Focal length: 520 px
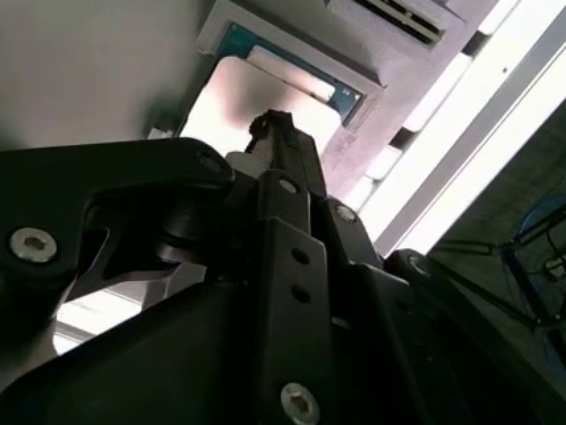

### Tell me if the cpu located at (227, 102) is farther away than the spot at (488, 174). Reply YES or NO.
NO

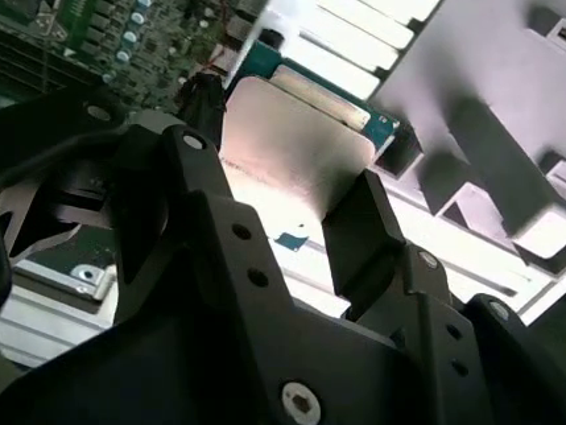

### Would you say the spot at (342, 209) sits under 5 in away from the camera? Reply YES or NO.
NO

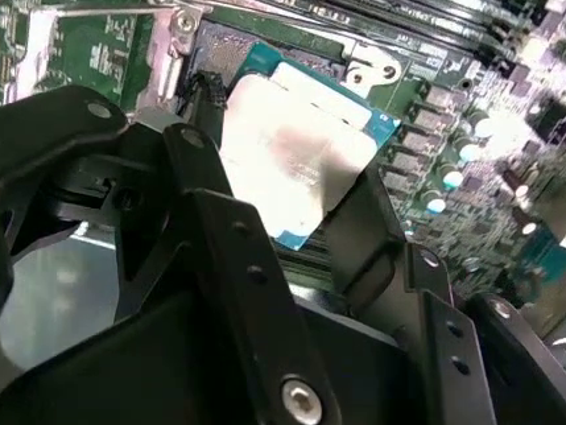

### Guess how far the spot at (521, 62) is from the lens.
7.6 in

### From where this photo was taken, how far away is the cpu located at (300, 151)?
6.0 in

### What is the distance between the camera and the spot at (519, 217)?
9.7 in

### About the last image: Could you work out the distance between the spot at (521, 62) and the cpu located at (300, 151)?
3.9 in

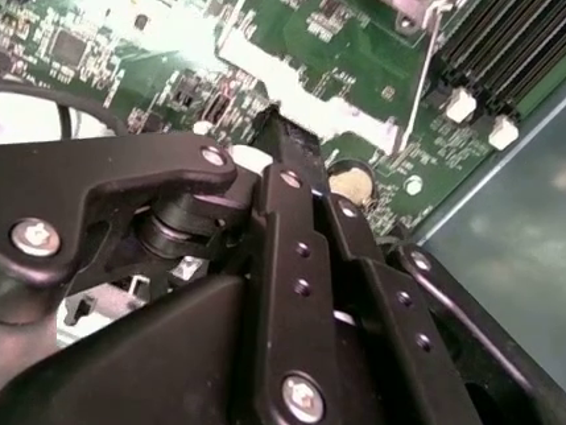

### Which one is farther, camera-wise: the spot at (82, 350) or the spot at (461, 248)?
The spot at (461, 248)

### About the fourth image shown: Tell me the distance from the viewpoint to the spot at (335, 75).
7.7 in

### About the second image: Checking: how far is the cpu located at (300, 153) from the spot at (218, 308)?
3.2 in

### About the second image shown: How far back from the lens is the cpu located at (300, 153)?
5.9 in

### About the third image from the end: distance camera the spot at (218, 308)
3.0 in

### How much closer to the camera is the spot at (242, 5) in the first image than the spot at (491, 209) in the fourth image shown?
2.0 in

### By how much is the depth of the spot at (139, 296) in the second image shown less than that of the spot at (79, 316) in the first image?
5.8 in

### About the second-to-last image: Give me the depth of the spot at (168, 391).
2.6 in

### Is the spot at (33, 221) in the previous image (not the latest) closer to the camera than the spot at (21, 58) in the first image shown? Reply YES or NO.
YES

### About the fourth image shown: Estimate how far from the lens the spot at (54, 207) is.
3.1 in

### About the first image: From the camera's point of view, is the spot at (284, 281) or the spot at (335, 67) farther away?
The spot at (335, 67)

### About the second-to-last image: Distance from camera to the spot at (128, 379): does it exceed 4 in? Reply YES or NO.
NO

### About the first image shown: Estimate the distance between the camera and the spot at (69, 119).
7.0 in

